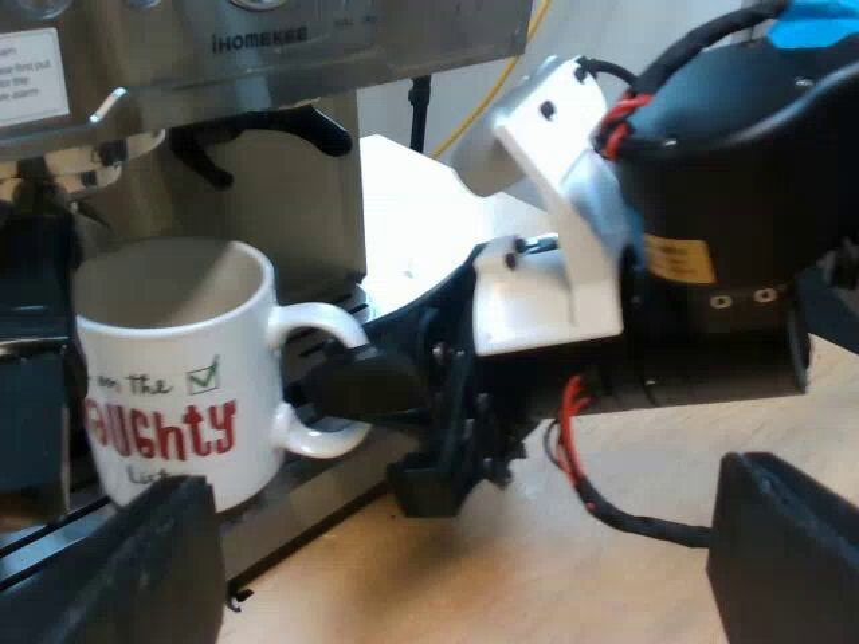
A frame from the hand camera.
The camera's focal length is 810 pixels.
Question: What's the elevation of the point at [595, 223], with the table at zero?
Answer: About 21.7 cm

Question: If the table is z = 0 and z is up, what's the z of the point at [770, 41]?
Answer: About 27.7 cm

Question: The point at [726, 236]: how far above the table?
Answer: About 23.4 cm

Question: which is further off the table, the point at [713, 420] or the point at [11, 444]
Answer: The point at [11, 444]

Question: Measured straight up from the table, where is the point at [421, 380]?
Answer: About 14.8 cm

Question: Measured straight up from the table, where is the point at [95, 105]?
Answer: About 23.5 cm

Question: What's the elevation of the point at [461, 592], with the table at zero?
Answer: About 0.0 cm

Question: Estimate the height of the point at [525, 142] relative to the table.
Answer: About 23.6 cm

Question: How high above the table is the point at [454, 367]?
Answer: About 16.4 cm

